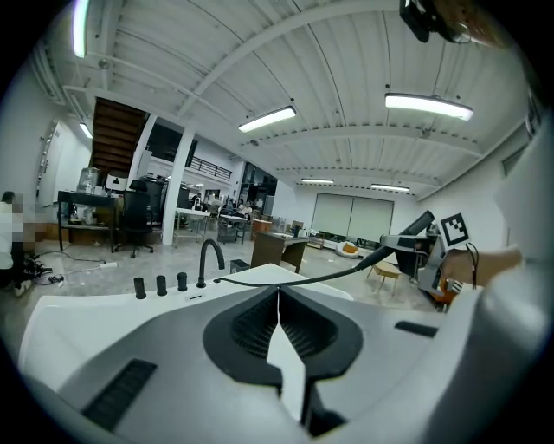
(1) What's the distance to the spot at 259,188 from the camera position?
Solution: Around 541.8 centimeters
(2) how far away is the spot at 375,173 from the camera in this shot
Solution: Around 324.1 centimeters
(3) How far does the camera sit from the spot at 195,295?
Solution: Around 54.5 centimeters
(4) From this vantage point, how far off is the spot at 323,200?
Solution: Around 513.2 centimeters
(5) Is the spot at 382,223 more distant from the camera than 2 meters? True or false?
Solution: True
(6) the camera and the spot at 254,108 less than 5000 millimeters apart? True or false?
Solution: True
